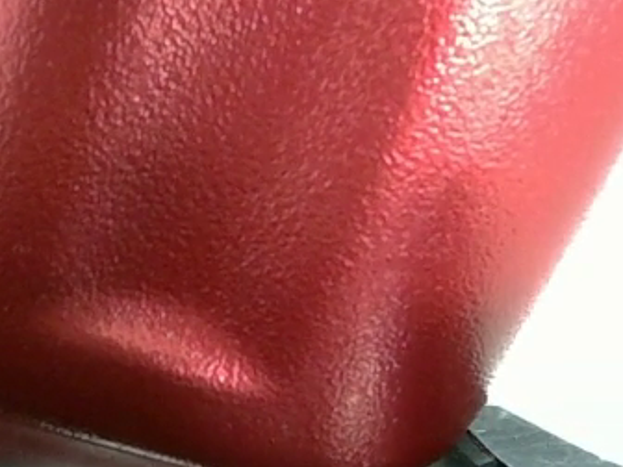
The image puts the spot at pixel (536, 397) at a depth of 0.338m.
In this image, the depth of the spot at pixel (529, 412) is roughly 0.340m.
The distance separating the spot at pixel (568, 301) and the spot at pixel (536, 397) is roughly 0.047m.
The estimated depth of the spot at pixel (614, 427) from the camera is 0.347m.
